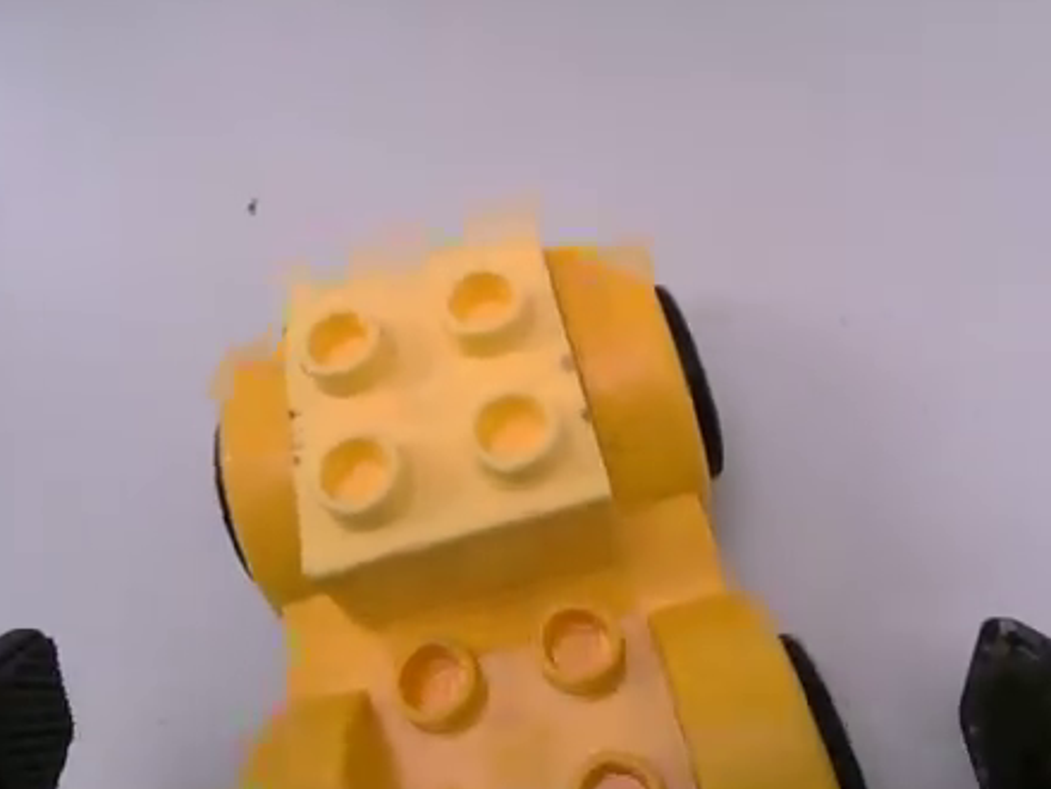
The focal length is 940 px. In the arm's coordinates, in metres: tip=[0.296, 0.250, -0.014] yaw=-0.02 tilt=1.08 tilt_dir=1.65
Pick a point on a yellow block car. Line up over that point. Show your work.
Yellow block car: at (457, 524)
Going straight down, the gripper lands at: (514, 682)
Offset right in the image ≈ -0.003 m
Offset up in the image ≈ 0.011 m
Image right, in the arm's axes = (cos(yaw), sin(yaw)) = (cos(-0.02), sin(-0.02)) = (1.000, -0.020)
Image up, in the arm's axes = (-sin(yaw), cos(yaw)) = (0.020, 1.000)
Move = offset right · image right + offset up · image up = -0.003 · (1.000, -0.020) + 0.011 · (0.020, 1.000) = (-0.003, 0.011) m
New position = tip + move = (0.296, 0.250) + (-0.003, 0.011) = (0.293, 0.261) m
Distance to move = √((-0.003)² + 0.011²) = 0.011 m
Already lined up (within 0.02 m)? 0.011 < 0.02, so yes
